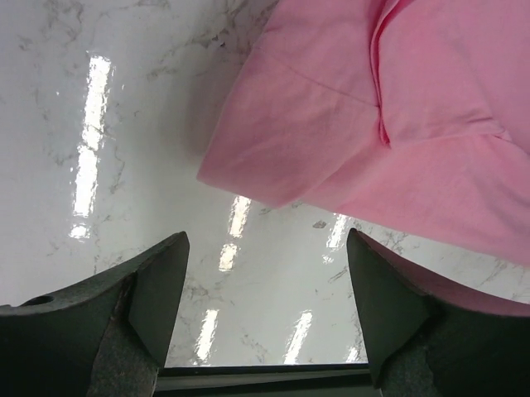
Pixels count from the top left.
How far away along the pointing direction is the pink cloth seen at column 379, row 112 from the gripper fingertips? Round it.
Still 9 centimetres.
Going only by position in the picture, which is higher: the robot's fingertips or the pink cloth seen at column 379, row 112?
The pink cloth seen at column 379, row 112 is higher in the picture.
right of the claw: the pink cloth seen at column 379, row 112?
yes
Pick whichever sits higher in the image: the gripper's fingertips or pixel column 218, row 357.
The gripper's fingertips are higher in the image.
